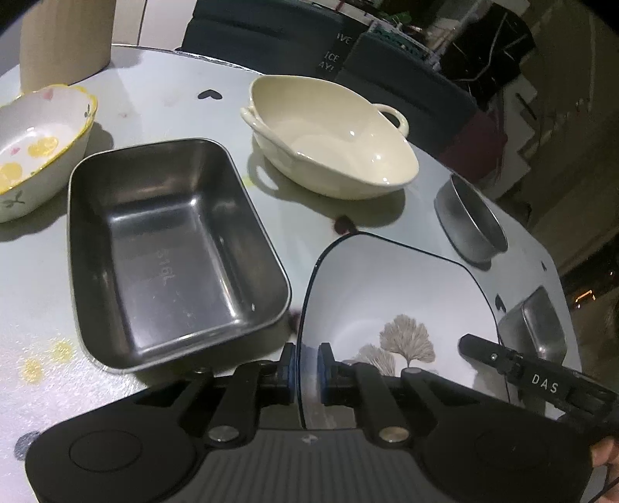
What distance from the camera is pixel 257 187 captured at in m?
0.24

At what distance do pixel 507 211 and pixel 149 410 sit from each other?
2917 millimetres

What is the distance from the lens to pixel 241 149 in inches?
9.99

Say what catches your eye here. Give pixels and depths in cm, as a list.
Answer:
- square leaf-print plate (394, 294): 20.8 cm
- counter (162, 85): 26.0 cm
- steel rectangular tray (171, 248): 18.1 cm

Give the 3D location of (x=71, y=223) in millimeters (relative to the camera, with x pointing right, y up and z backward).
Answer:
(-128, 32, -114)

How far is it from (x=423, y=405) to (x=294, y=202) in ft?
0.69

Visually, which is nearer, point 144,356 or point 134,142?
point 144,356

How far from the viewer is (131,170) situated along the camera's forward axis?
0.535 ft

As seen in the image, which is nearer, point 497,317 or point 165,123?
point 165,123

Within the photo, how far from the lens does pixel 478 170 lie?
181.5 centimetres

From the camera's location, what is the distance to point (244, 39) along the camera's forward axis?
54.5 cm

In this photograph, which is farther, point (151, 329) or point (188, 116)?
point (188, 116)

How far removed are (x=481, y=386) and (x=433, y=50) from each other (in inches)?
77.54

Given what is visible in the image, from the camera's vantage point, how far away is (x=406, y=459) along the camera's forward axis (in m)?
0.05

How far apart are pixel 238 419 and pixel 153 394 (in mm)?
32

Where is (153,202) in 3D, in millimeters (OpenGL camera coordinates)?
(-114, 60, -185)

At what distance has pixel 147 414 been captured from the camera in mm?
62

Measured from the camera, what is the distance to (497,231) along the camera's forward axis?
322 mm
